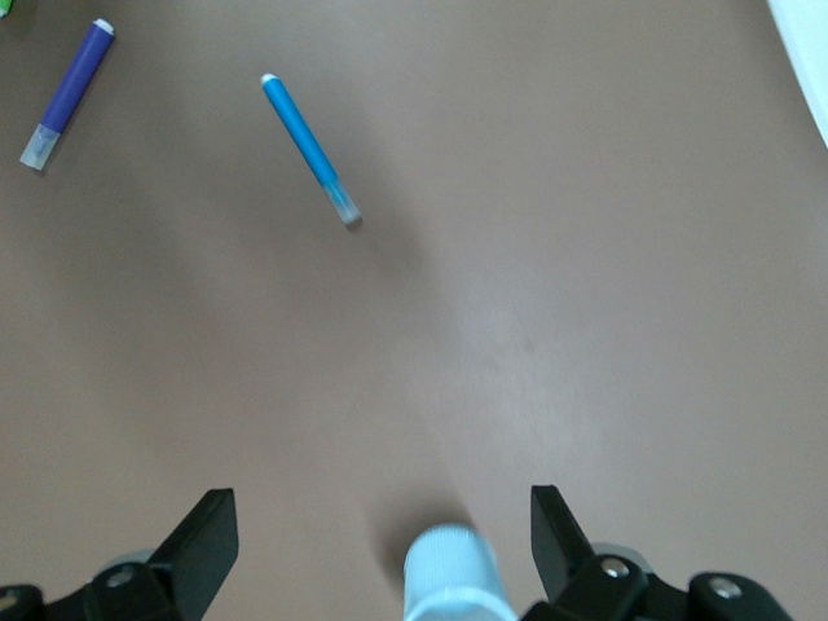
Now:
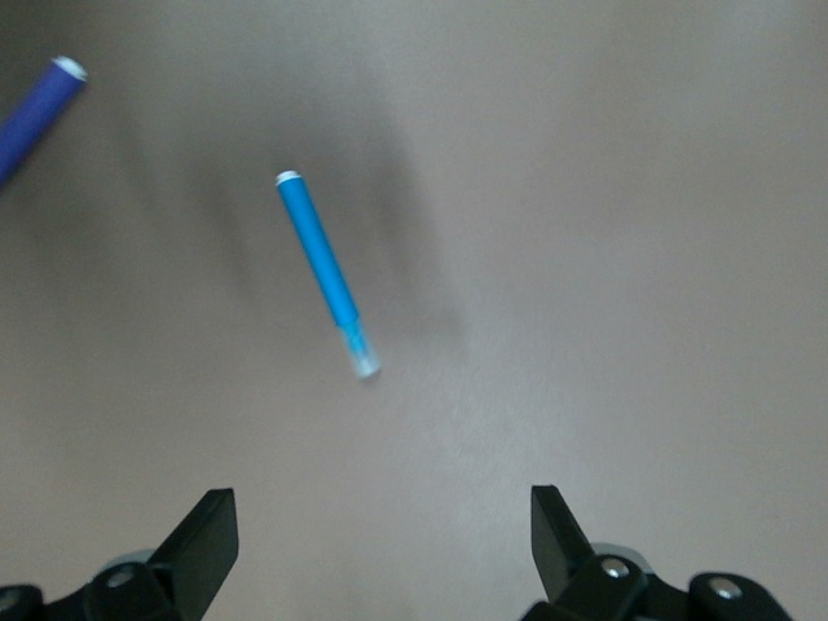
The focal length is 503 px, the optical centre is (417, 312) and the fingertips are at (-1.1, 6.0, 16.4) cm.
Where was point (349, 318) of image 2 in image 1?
[330, 178]
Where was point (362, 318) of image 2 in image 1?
[340, 179]
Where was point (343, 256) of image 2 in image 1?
[319, 134]
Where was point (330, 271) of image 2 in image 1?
[310, 143]
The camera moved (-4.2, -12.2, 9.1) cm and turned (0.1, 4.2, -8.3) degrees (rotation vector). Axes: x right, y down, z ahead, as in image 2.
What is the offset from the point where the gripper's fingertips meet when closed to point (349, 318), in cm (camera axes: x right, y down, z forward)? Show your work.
Same point in image 1: (330, 178)
Lens distortion: small
Corrected for the turn = (330, 178) rotated by (-0.1, -4.2, 8.3) degrees = (312, 163)
Shift in y = 163 - 318 = -155 px
Pixels from centre = 163 - 312 = -149 px
Depth = (focal length * move down - pixels from centre * move ahead) / shift = (503 * (-12.2) - (-149) * 9.1) / (-155) = (-6136.6 - (-1355.9)) / (-155) = -4780.7 / (-155) = 30.8 cm
Right of the camera = (x - centre x) * depth / focal length = (349 - 417) * 30.8 / 503 = -4.2 cm
Down from the camera = (y - centre y) * depth / focal length = (318 - 312) * 30.8 / 503 = 0.4 cm
From the fingertips = (right, down, depth) - fingertips = (-4.2, 0.4, 30.8) - (-1.1, 6.0, 16.4) = (-3.1, -5.6, 14.4) cm
Between the fingers? no
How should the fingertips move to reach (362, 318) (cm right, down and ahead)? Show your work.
Same point in image 1: (340, 179)
Lens distortion: small
Corrected for the turn = (340, 179) rotated by (-0.1, -4.2, 8.3) degrees = (322, 166)
Shift in y = 166 - 318 = -152 px
Pixels from centre = 166 - 312 = -146 px
Depth = (focal length * move down - pixels from centre * move ahead) / shift = (503 * (-12.2) - (-146) * 9.1) / (-152) = (-6136.6 - (-1328.6)) / (-152) = -4808 / (-152) = 31.6 cm
Right of the camera = (x - centre x) * depth / focal length = (362 - 417) * 31.6 / 503 = -3.5 cm
Down from the camera = (y - centre y) * depth / focal length = (318 - 312) * 31.6 / 503 = 0.4 cm
From the fingertips = (right, down, depth) - fingertips = (-3.5, 0.4, 31.6) - (-1.1, 6.0, 16.4) = (-2.4, -5.6, 15.2) cm
Between the fingers? no
